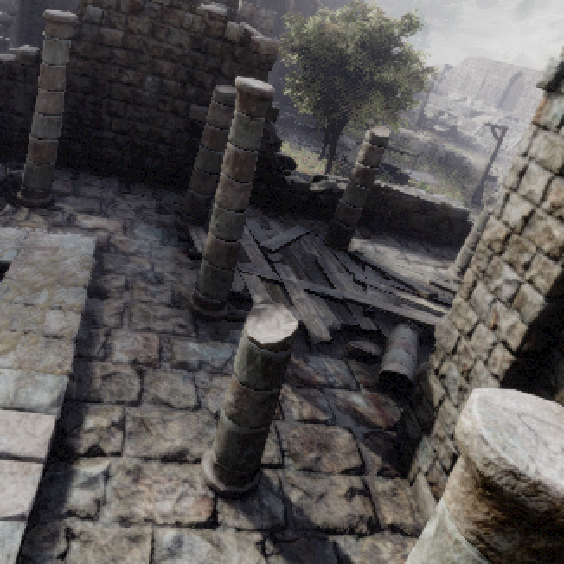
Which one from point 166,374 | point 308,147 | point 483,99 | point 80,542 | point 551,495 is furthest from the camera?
point 483,99

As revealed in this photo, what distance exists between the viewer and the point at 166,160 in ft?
46.7

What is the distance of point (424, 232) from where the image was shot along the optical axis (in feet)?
55.5

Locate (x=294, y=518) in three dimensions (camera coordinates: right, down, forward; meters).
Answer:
(0.12, 2.62, 6.61)

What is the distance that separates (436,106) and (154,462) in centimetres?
5779

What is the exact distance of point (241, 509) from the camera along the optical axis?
6462 millimetres

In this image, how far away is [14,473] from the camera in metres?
5.53

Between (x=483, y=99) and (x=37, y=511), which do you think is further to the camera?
(x=483, y=99)

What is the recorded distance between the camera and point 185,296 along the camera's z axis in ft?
32.6

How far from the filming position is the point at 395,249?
1557 cm

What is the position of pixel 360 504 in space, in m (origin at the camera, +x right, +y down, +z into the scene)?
(0.92, 2.63, 7.10)

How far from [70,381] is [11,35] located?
22298 mm

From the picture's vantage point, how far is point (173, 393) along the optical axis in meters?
7.69

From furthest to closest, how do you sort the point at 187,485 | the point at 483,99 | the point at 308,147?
the point at 483,99 > the point at 308,147 > the point at 187,485

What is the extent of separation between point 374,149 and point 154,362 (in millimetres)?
7160

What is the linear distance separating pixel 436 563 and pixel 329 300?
8808 millimetres

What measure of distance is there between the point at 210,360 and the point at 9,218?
541 centimetres

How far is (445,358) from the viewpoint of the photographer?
712cm

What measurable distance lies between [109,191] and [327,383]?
24.3 feet

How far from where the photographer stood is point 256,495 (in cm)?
669

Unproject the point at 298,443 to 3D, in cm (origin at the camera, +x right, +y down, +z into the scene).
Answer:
(19, 209, 763)

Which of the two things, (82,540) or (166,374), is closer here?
(82,540)

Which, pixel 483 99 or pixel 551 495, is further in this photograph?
pixel 483 99
